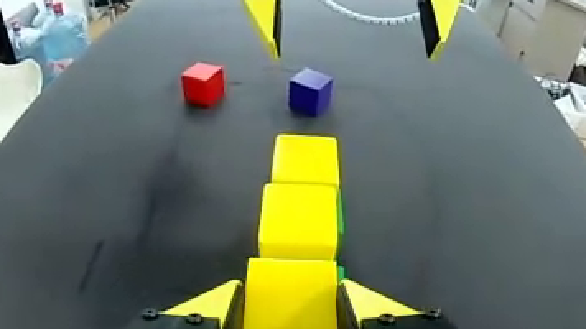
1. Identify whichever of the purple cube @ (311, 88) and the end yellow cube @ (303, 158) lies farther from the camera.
The more distant is the purple cube.
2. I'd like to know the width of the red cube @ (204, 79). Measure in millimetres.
Roughly 43 millimetres.
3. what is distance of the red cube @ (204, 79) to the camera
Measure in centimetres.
The camera is 31.6 centimetres from the red cube @ (204, 79).
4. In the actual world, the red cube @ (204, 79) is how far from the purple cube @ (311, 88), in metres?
About 0.101 metres apart.
